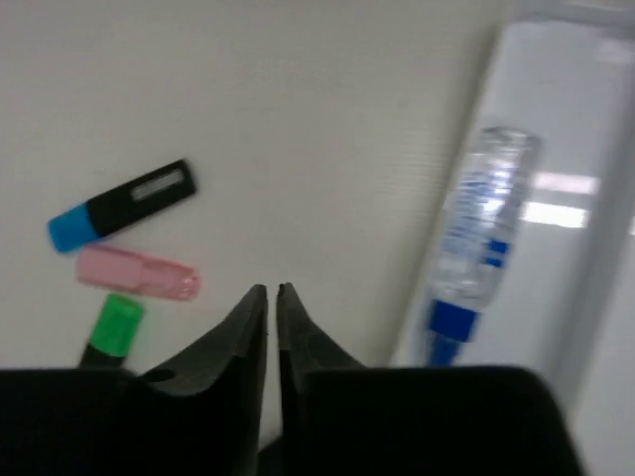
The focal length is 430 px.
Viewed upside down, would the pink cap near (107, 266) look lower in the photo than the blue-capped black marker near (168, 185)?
no
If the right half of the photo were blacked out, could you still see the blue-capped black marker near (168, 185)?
yes
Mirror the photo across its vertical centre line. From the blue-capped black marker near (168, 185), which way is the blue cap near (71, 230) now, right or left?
right
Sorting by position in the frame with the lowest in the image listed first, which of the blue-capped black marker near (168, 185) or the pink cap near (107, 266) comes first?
the pink cap
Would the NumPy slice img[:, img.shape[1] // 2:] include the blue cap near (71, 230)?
no
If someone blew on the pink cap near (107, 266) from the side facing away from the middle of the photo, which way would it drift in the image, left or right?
right
